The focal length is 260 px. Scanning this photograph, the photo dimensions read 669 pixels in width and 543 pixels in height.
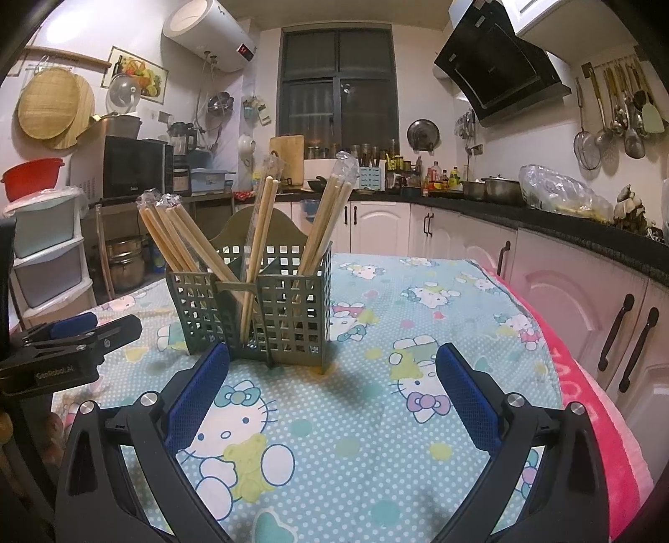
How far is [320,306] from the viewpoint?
0.761 ft

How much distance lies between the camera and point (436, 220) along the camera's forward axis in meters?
1.146

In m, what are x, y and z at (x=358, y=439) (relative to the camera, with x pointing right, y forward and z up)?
(0.020, 0.166, -0.126)

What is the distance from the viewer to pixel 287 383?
0.759 feet

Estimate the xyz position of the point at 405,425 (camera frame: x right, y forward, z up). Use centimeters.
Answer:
(6.0, 17.7, -12.3)

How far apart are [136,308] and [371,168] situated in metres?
2.099

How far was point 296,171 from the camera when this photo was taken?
2.119 metres

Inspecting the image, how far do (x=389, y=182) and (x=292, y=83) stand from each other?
1449mm

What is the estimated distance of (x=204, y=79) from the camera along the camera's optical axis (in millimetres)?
1447

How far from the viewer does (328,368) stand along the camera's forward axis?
255 millimetres

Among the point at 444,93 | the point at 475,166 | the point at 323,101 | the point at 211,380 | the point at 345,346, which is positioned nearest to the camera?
the point at 211,380

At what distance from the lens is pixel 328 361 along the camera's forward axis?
26.6 cm

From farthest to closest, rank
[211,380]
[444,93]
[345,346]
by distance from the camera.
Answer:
[444,93] → [345,346] → [211,380]

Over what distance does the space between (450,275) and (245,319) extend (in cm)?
47.0

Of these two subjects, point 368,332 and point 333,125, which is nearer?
point 368,332

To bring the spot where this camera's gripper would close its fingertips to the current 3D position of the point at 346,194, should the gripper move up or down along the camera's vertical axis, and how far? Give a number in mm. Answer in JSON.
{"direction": "up", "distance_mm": 101}

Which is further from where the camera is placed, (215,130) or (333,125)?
(333,125)

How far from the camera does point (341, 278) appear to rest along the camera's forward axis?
52.9 centimetres

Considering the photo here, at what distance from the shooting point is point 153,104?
1.054m

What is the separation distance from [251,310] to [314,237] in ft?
0.316

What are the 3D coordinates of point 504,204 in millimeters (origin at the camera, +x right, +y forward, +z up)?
(485, 586, 199)

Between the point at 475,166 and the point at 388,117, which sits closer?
the point at 475,166

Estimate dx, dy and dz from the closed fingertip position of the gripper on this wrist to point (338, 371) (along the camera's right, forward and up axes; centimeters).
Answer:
(0.5, 12.1, -6.3)

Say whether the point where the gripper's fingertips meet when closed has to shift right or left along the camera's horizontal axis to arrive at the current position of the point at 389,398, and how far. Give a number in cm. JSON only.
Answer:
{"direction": "right", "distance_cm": 5.0}

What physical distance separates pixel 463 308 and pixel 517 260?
27.1cm

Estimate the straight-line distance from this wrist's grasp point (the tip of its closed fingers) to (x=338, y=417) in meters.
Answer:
0.103

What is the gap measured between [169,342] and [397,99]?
8.128ft
